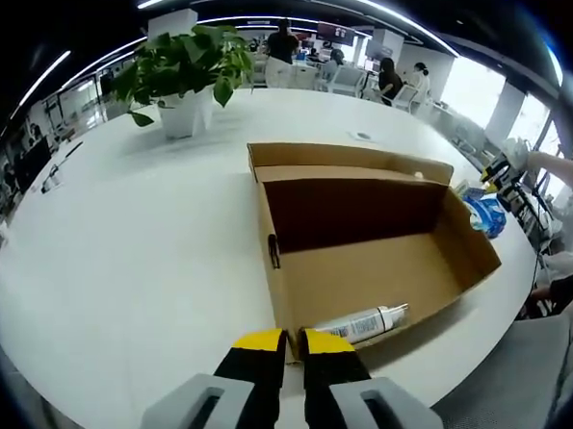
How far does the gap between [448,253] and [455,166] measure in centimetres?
54.5

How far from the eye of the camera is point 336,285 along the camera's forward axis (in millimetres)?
217

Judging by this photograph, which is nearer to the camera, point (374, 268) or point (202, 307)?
point (202, 307)

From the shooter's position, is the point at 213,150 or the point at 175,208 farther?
the point at 213,150

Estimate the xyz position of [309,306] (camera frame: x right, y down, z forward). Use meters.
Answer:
(0.024, 0.096, 0.197)

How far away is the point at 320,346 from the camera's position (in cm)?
8.0

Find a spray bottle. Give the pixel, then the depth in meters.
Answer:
(360,323), 0.160 meters

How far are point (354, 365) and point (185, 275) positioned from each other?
0.209 meters

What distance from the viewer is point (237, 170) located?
0.355 m

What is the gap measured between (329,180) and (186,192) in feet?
0.772

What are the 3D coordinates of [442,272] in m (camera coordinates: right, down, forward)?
(0.240, 0.083, 0.235)

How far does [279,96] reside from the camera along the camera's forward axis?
754 mm

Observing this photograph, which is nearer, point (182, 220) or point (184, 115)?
point (182, 220)

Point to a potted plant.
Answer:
(183, 77)

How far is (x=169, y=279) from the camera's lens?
0.671ft

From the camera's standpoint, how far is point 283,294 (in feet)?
0.388

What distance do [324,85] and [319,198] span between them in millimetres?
2753

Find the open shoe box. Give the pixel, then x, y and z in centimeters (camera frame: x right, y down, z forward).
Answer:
[362,240], at (10.4, 3.5, 26.4)

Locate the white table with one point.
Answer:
(122, 264)

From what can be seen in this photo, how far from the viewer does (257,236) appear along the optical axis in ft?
0.849

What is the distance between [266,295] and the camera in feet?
0.673
